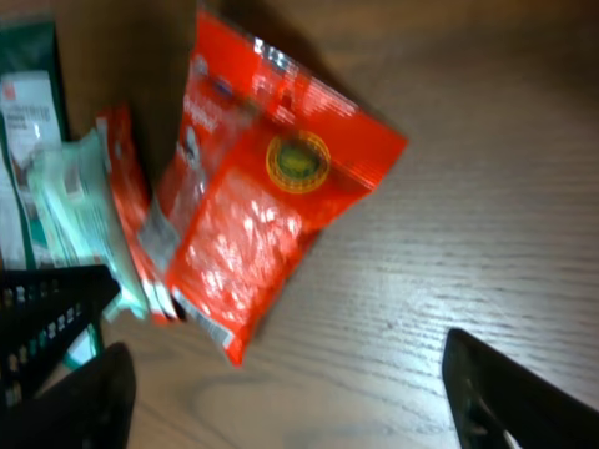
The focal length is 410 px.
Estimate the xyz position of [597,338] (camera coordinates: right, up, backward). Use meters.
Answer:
(0.118, -0.045, -0.166)

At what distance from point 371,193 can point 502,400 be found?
0.428ft

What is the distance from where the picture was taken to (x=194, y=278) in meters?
0.22

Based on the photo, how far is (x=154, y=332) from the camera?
306 mm

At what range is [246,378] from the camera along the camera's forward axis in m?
0.27

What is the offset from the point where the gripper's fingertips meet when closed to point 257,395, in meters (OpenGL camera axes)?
(-0.023, -0.080, -0.174)

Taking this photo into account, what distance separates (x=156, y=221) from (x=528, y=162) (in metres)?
0.18

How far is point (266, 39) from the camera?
19.9 centimetres

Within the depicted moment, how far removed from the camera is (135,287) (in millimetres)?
280

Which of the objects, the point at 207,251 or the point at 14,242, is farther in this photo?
the point at 14,242

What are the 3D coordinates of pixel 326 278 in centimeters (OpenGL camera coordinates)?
(1.4, -2.9, -21.9)

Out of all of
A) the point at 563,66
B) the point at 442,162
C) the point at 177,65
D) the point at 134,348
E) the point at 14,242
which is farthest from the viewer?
the point at 14,242

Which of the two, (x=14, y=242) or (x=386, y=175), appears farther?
(x=14, y=242)

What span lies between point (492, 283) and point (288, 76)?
12.7cm

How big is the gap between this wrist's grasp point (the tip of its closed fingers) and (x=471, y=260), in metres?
0.12

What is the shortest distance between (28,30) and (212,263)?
23.3 centimetres

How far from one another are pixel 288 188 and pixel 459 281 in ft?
0.29

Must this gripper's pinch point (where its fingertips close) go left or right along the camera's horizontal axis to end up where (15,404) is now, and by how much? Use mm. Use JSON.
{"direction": "left", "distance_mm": 118}

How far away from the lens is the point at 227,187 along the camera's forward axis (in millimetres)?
189

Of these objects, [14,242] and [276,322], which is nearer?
[276,322]

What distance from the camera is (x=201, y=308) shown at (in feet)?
0.74

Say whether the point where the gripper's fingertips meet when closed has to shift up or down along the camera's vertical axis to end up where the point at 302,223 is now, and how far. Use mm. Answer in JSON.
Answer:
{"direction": "up", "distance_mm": 35}

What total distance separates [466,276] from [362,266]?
0.05m

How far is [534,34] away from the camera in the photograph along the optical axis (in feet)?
0.49

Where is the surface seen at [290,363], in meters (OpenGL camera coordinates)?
(-0.006, -0.085, -0.247)

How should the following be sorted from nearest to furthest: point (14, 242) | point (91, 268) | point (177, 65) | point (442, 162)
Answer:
point (442, 162)
point (91, 268)
point (177, 65)
point (14, 242)

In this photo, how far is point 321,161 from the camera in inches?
7.19
